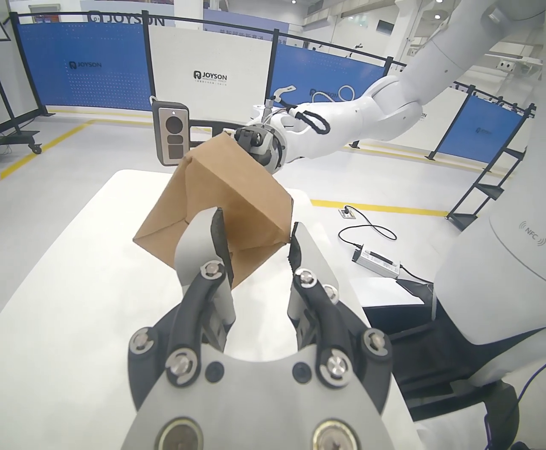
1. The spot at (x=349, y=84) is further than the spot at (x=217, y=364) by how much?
2.46 m behind.
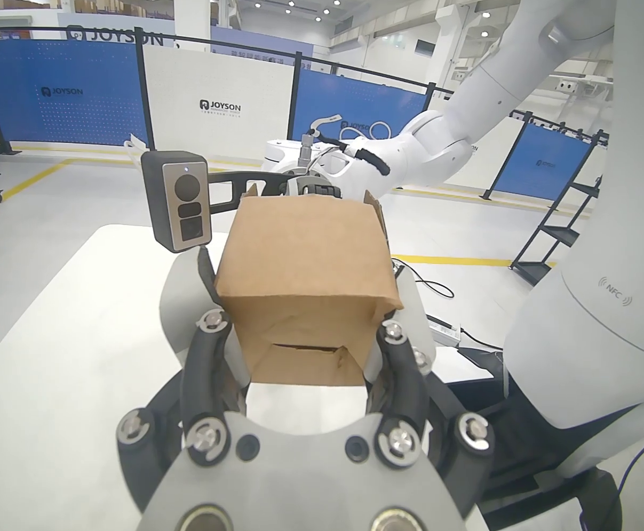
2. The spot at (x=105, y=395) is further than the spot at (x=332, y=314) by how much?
0.17 m behind.
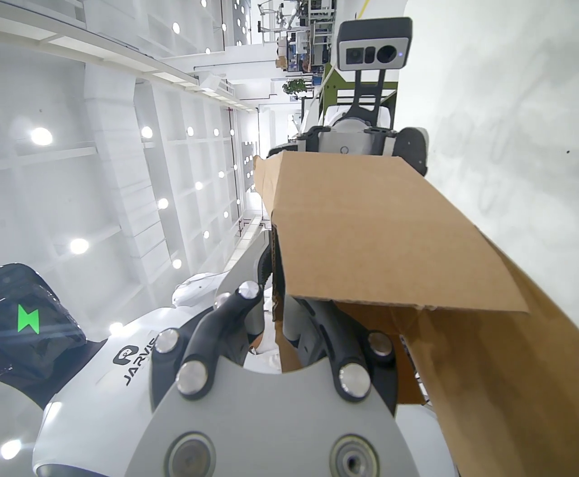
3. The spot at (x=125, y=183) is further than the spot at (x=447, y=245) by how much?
3.57 m behind.
